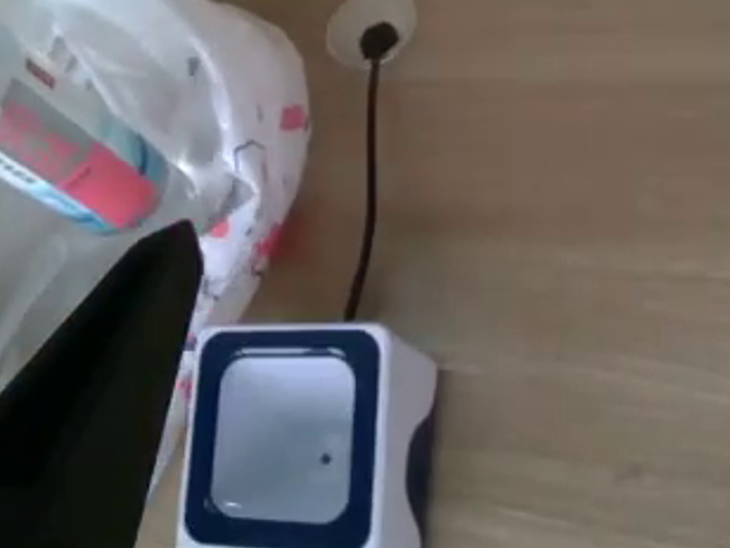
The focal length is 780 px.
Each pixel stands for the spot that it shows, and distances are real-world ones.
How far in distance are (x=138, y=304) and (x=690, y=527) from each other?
0.947 feet

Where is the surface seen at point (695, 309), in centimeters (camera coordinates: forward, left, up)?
(34.9, -15.5, -1.7)

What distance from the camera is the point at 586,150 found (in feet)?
1.319

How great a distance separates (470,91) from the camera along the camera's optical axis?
1.455 feet

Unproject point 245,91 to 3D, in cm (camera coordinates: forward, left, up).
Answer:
(38.7, 5.7, 8.9)

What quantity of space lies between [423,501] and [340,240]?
0.150 meters

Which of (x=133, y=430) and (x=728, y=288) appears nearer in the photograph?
(x=133, y=430)

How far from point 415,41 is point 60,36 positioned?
0.212m

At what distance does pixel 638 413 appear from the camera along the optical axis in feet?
1.115

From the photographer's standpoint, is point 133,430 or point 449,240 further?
point 449,240

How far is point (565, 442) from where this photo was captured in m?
0.346

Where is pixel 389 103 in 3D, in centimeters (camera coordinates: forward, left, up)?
(46.0, -1.6, 10.1)

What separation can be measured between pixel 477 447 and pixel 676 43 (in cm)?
24.3

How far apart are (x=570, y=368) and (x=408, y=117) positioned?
0.179m

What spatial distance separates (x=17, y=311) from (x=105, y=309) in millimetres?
415

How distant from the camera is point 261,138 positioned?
38.1 cm

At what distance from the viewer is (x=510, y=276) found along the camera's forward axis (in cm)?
38.8

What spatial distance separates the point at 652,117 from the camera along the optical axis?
396mm

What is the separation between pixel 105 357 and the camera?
9.5cm

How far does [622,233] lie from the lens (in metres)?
0.377

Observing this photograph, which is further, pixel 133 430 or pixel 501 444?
pixel 501 444
